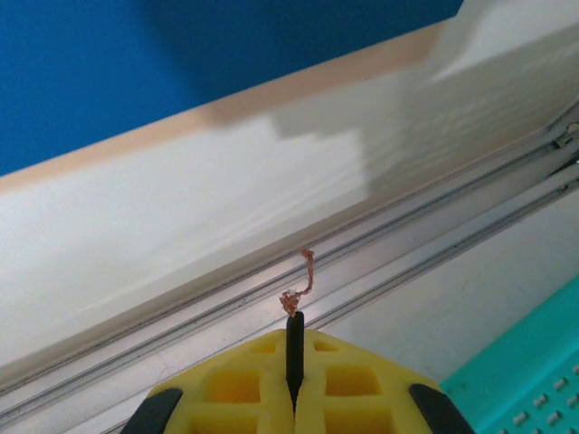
pixel (239,393) observed depth ... 7.3 centimetres
pixel (422,70) depth estimate ... 13.2 centimetres
pixel (76,70) distance to camera ... 6.9 centimetres
